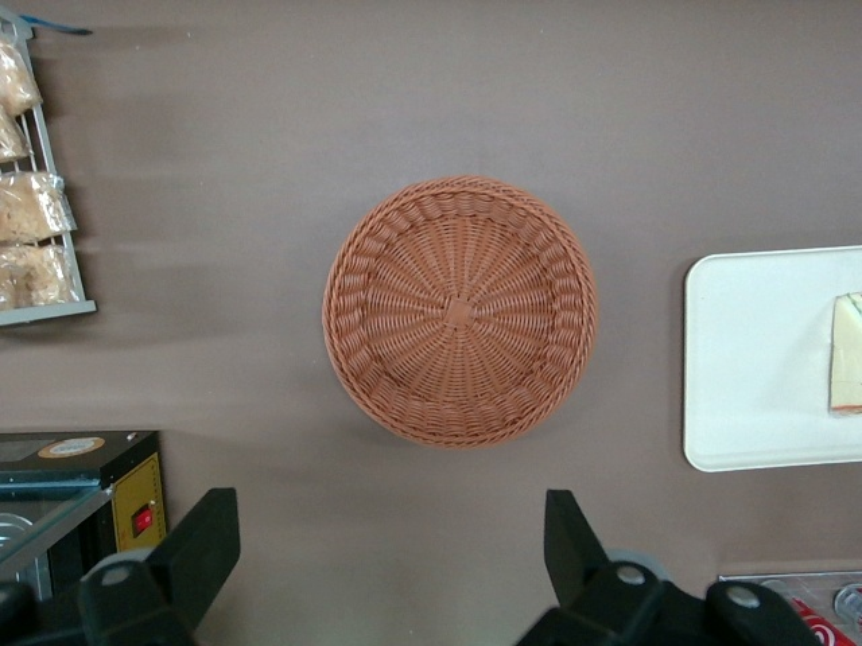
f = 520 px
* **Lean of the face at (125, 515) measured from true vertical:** 1°
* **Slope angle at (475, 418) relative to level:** 48°
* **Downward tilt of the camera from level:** 83°
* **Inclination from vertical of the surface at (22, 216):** 84°
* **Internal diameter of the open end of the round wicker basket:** 27.6 centimeters
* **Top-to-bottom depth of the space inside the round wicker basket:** 4.7 centimeters
